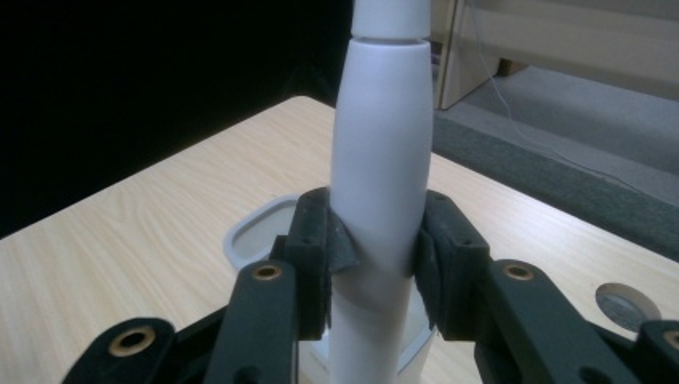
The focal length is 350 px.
### quick check: pixel (609, 76) or the handle @ (380, 192) closer to cam?
handle @ (380, 192)

### The handle @ (380, 192) from pixel (250, 149), distance? I need it in millimeters.
465

### Which one is more in the foreground, pixel (655, 228) or pixel (250, 149)?
pixel (250, 149)

### Pixel (676, 220) nearer to the lens than pixel (394, 114)? Yes or no?
no

### What is the distance between the camera and pixel (630, 40)? I need it in millimeters.
1165

### what's the real distance pixel (630, 40) to pixel (394, 114)
I need it in millimeters.
1540

### Estimate the camera's range to pixel (77, 288). I need it in millimeters.
355

### Please compute the straight-line distance between pixel (655, 228) and pixel (676, 220). I need it in millimeters.
90

